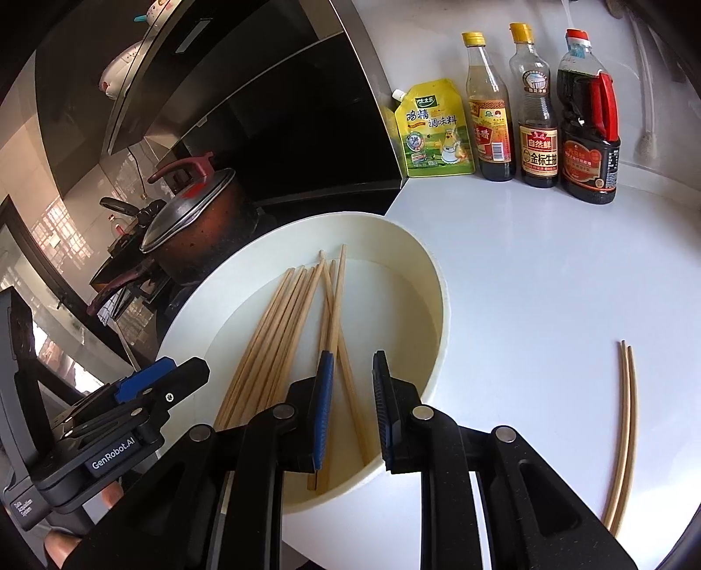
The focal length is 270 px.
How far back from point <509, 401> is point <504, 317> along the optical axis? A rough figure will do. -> 5 cm
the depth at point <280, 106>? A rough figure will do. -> 40 cm
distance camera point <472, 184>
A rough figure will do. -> 37 cm
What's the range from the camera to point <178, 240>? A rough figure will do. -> 29 cm
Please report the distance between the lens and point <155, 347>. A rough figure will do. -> 41 cm
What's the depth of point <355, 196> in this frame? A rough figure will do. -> 48 cm
